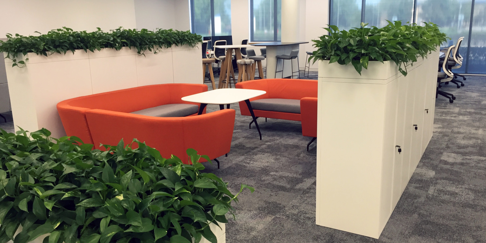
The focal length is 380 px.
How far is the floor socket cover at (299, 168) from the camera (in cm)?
381.8
